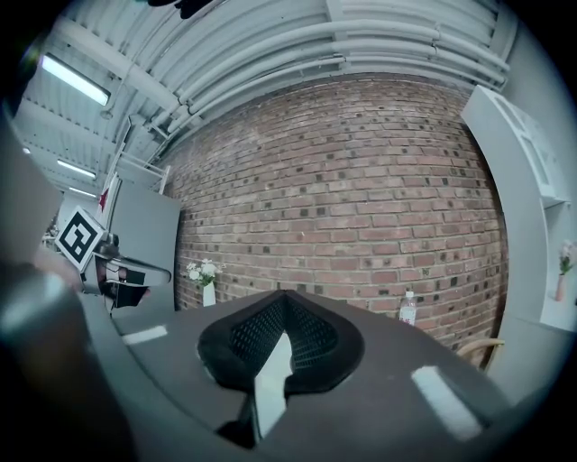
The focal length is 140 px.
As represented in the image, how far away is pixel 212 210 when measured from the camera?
88.3cm

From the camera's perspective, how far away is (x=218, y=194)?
2.921 feet

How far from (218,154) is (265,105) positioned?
593 millimetres

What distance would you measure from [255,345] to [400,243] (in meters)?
0.638

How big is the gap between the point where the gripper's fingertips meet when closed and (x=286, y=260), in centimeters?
53.9

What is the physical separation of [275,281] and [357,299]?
0.378m

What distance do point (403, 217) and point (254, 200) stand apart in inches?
29.52

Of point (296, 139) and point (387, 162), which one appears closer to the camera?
point (387, 162)

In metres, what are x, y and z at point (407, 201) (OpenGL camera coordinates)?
(0.528, 0.110, -0.487)

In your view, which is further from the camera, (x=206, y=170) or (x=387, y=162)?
(x=206, y=170)

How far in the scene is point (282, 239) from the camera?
0.661 meters

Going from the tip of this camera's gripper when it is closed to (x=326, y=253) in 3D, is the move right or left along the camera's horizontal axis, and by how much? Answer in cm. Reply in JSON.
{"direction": "right", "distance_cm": 17.7}

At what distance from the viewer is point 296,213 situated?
0.660 m

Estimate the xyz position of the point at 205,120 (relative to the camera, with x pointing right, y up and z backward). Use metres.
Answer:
(-1.003, 1.286, -1.257)

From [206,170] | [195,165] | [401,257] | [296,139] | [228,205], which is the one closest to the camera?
[401,257]

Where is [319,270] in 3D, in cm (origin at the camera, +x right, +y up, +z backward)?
(13.9, -19.2, -57.5)

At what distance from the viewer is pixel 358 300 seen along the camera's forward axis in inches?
19.39

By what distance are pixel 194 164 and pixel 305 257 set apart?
1.358 m

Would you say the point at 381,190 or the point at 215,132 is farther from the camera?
the point at 215,132

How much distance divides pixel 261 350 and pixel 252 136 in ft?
3.723

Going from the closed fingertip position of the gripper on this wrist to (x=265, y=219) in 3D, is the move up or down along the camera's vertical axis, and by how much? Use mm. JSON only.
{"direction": "up", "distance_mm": 89}

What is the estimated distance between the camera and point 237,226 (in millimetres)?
774

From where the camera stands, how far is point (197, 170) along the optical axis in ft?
3.523

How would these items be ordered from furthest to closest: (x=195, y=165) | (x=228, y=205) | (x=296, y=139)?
(x=195, y=165) → (x=228, y=205) → (x=296, y=139)

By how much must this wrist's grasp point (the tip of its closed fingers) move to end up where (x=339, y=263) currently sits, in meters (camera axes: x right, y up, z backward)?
(0.227, -0.103, -0.445)

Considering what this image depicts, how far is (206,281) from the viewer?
67.6cm

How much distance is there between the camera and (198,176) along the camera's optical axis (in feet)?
3.424
